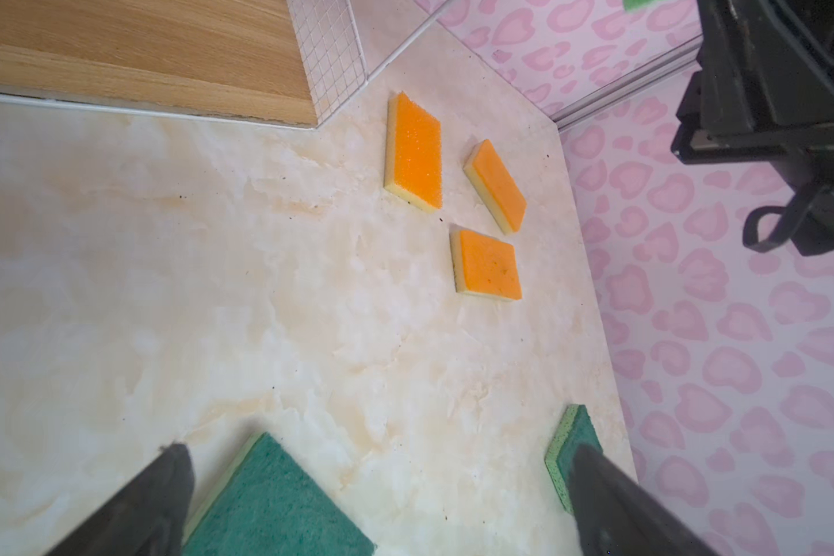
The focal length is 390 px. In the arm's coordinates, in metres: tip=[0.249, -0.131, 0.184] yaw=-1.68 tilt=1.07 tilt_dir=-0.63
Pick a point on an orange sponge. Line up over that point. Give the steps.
Orange sponge: pixel (412, 156)
Spot straight below the gripper: (155, 443)
Offset right in the picture ≈ 0.198 m
Offset up in the picture ≈ 0.256 m
Picture right, in the arm's axes = (cos(yaw), sin(yaw)) = (cos(-1.68), sin(-1.68)) = (-0.109, -0.994)
Picture up, in the arm's axes = (-sin(yaw), cos(yaw)) = (0.994, -0.109)
Move = offset right × picture right + offset up × picture up = 0.198 × (-0.109, -0.994) + 0.256 × (0.994, -0.109) = (0.233, -0.225) m
New position = tip + move = (0.249, -0.131) + (0.233, -0.225) = (0.482, -0.356) m
Distance to move = √(0.233² + (-0.225)²) = 0.324 m
Lined up before the move (within 0.02 m)? 0.324 ≥ 0.02, so no
